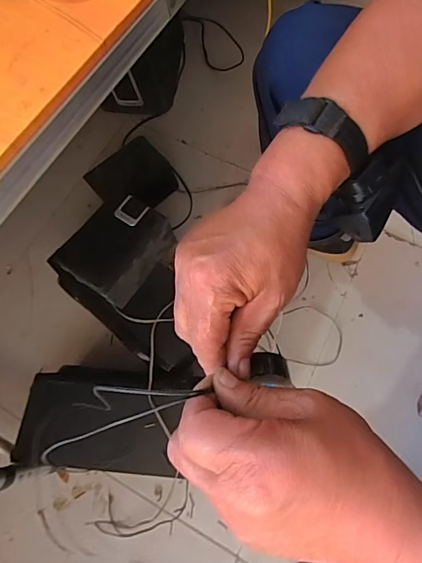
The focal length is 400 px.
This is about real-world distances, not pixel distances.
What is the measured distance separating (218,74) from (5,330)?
27.99 inches

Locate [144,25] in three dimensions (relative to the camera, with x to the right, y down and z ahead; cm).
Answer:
(-5.9, -23.0, 33.8)

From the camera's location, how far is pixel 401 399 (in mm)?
712

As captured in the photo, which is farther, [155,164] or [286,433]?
[155,164]

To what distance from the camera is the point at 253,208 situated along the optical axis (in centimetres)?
25.5

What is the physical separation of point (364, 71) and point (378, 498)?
0.252 m

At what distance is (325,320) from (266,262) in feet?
1.772

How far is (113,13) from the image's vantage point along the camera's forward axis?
0.308m

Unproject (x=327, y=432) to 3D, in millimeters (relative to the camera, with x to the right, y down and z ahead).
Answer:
(60, 75, 214)

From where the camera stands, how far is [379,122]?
0.836ft

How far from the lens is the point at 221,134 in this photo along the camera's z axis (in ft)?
3.075

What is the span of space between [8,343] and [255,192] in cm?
69.3

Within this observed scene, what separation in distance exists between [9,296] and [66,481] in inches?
13.40

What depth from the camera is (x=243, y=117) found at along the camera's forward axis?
0.938 meters

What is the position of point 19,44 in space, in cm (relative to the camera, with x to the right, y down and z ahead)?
(-14.7, -18.5, 30.5)

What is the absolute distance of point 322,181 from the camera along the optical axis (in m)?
0.254

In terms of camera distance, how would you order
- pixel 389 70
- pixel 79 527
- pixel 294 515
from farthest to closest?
pixel 79 527 → pixel 389 70 → pixel 294 515

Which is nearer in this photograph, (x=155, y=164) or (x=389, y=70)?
(x=389, y=70)

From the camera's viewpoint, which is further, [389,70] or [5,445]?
[5,445]

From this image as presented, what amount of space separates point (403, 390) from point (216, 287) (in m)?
0.609

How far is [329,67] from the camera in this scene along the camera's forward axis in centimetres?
26.6

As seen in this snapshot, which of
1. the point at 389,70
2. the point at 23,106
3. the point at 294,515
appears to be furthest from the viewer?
the point at 23,106

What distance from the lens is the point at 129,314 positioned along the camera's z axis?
0.665 m
